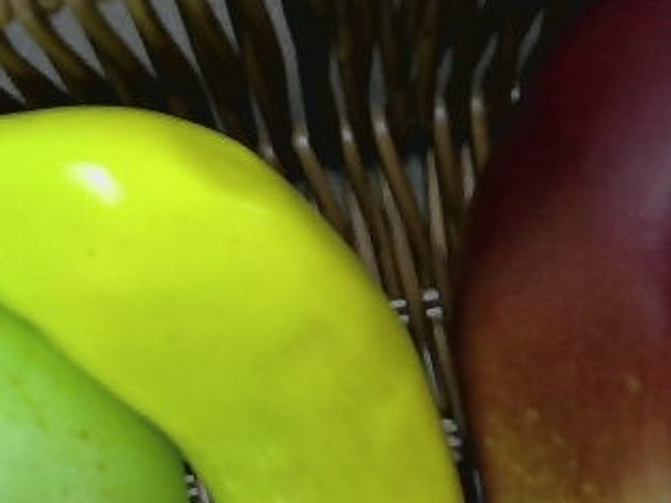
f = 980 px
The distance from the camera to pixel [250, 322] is 11.1 centimeters.
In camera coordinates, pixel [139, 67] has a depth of 13.3 centimeters.
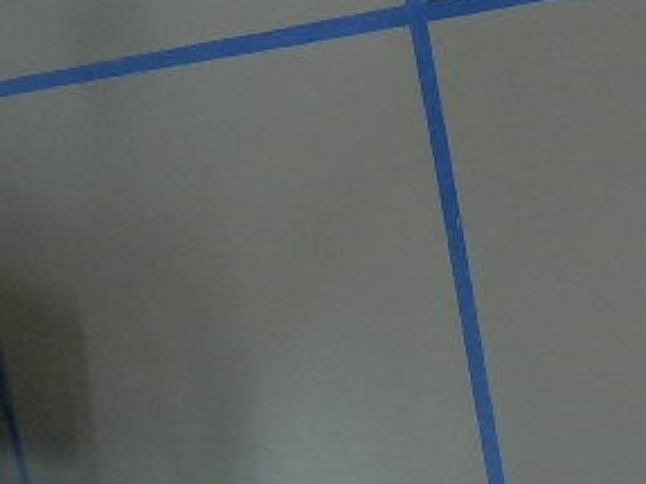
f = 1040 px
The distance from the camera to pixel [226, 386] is 64.2 centimeters.
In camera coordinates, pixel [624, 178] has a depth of 44.5 centimeters.
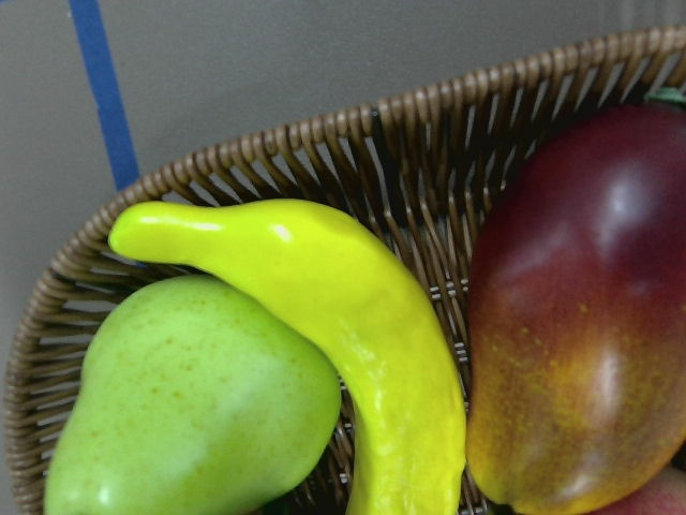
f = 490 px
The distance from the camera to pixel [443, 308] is 17.0 centimeters.
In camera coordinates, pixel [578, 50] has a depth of 11.7 centimeters.
